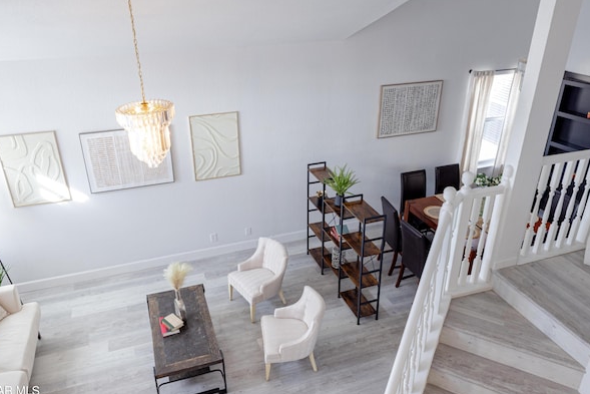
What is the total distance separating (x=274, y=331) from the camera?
14.5 ft

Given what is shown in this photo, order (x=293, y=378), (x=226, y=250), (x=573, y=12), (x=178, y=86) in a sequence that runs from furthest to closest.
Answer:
(x=226, y=250) → (x=178, y=86) → (x=293, y=378) → (x=573, y=12)

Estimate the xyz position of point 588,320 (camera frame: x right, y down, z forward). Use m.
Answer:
(2.03, 0.85, 3.11)

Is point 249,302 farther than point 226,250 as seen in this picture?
No

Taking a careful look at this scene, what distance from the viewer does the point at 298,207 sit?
6477 mm

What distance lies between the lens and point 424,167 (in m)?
6.98

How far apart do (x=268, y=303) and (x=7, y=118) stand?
11.8 feet

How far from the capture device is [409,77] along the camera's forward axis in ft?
20.5

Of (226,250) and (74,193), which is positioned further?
(226,250)

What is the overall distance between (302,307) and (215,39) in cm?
301

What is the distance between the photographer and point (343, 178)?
16.3ft

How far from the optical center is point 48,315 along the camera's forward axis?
17.2 feet

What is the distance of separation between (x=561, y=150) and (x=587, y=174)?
2.92 m

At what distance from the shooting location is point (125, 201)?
563 cm

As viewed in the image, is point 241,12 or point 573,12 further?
point 241,12

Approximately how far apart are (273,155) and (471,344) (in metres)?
3.60

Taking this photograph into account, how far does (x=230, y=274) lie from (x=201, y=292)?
1.66 ft

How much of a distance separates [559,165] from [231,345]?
3.53 m

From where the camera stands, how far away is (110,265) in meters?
5.90

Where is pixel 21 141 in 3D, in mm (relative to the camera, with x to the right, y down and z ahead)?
(-3054, -615, 4963)

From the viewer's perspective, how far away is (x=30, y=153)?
198 inches

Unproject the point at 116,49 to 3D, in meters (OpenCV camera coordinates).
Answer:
(-1.89, -1.56, 4.71)

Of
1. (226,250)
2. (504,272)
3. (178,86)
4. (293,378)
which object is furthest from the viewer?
(226,250)
